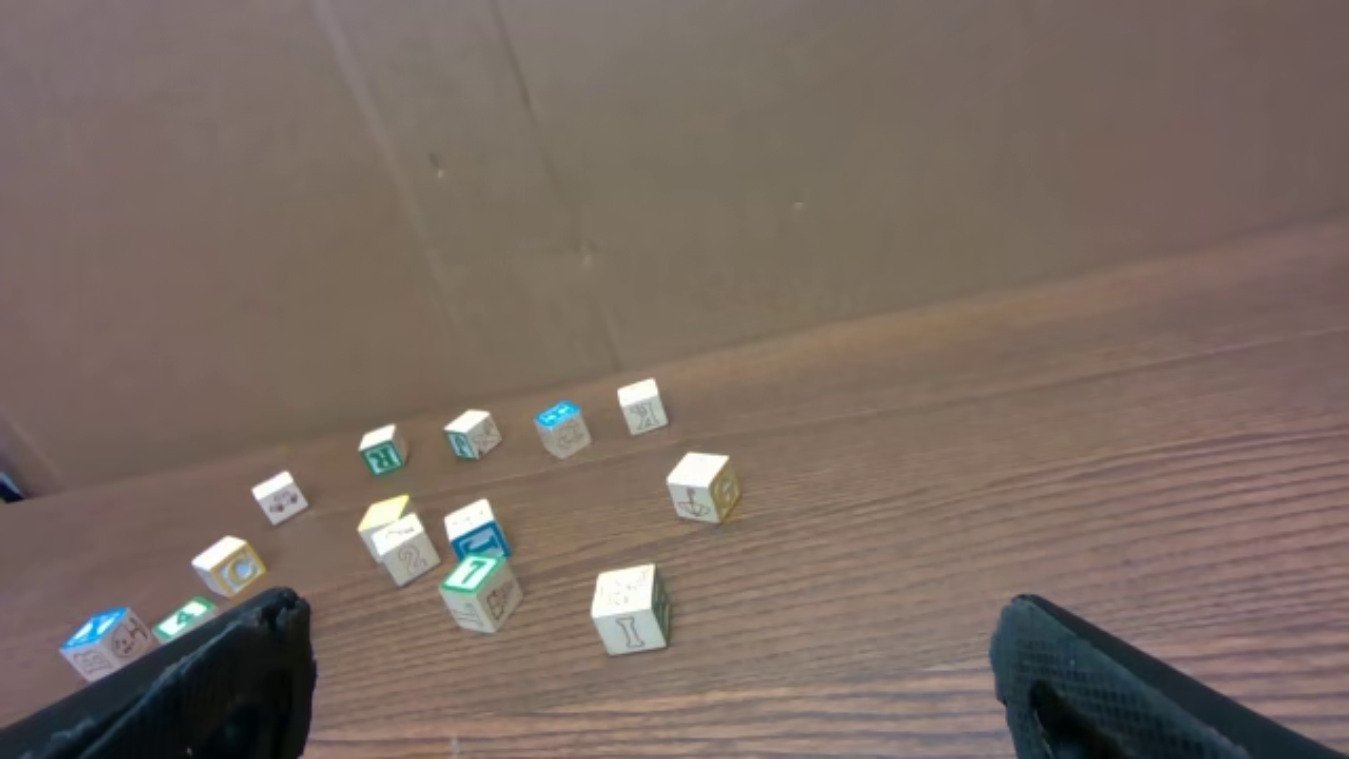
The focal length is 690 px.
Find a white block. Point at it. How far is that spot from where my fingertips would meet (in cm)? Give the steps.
Where the fingertips would meet: pixel (667, 628), depth ≈ 9.5 cm
White block: pixel (629, 608), depth ≈ 32.6 cm
Forward = object depth - fingertip depth = 32.6 - 9.5 = 23.1 cm
Right of the fingertips ≈ -1.9 cm
Down from the fingertips ≈ 7.6 cm
Total distance = sqrt(forward^2 + right^2 + down^2) = sqrt(23.1^2 + (-1.9)^2 + 7.6^2) = 24.4 cm
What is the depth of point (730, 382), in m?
0.574
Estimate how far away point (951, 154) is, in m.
0.547
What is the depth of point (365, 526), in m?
0.468
